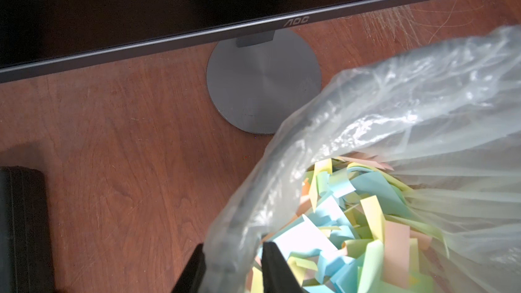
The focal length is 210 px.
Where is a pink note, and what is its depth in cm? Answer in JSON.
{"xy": [396, 243], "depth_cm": 16.8}
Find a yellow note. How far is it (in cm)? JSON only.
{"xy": [370, 203], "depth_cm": 17.3}
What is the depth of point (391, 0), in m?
0.181
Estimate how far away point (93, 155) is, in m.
0.324
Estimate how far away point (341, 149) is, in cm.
11.2
